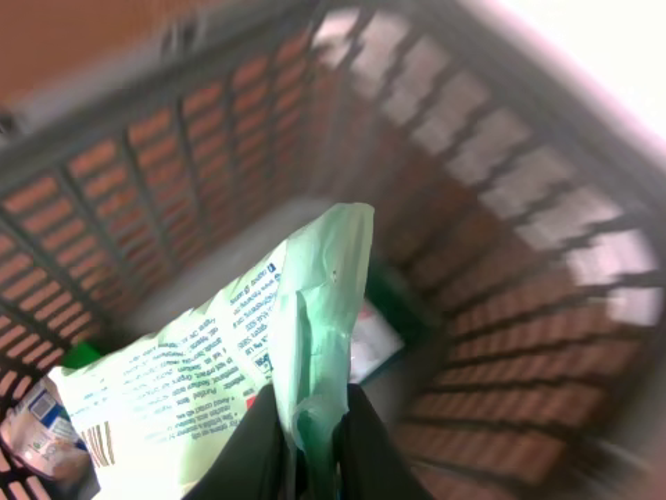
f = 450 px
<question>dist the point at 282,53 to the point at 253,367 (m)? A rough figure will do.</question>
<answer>approximately 0.24 m</answer>
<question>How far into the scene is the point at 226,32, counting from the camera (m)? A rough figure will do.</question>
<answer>approximately 0.25 m</answer>
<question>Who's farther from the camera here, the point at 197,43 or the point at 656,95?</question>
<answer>the point at 656,95</answer>
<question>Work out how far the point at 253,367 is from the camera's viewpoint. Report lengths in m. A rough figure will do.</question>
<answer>approximately 0.12 m</answer>
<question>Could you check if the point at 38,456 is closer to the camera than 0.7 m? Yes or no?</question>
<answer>yes</answer>
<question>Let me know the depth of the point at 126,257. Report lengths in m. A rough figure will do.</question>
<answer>approximately 0.33 m</answer>
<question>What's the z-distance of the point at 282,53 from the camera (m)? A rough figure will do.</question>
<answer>approximately 0.29 m</answer>
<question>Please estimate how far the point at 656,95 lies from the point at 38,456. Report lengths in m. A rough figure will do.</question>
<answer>approximately 0.55 m</answer>
